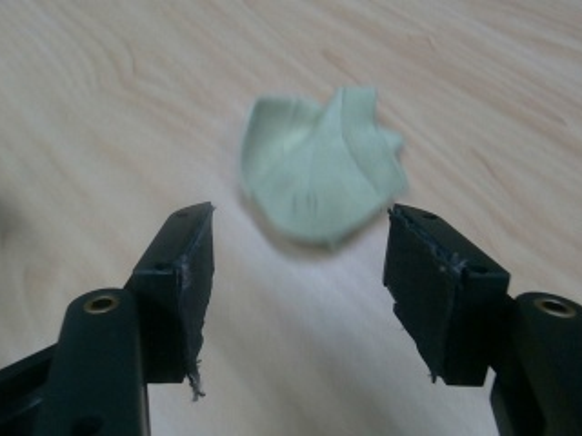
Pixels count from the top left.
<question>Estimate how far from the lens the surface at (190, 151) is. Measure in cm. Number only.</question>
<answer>22.8</answer>
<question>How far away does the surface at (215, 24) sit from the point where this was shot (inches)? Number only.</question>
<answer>11.3</answer>
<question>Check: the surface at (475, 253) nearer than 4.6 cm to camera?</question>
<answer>No</answer>
